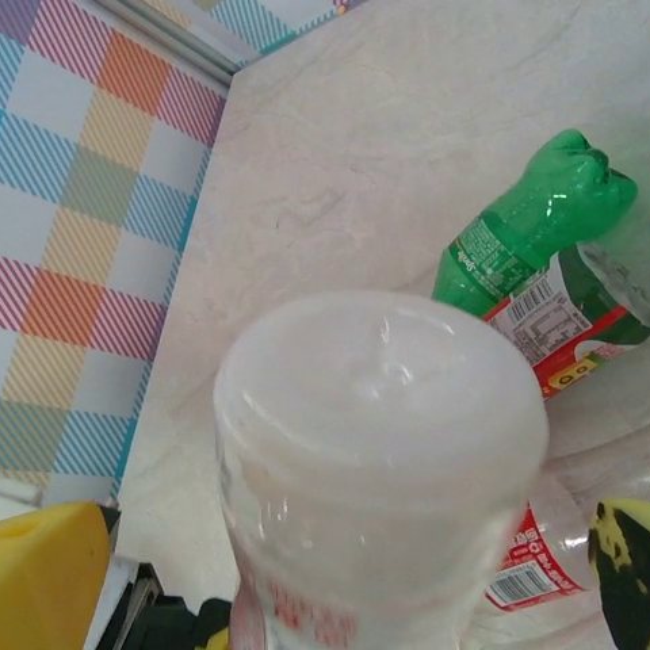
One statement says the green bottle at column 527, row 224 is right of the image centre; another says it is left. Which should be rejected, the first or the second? the second
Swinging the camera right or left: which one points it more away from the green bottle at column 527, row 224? left
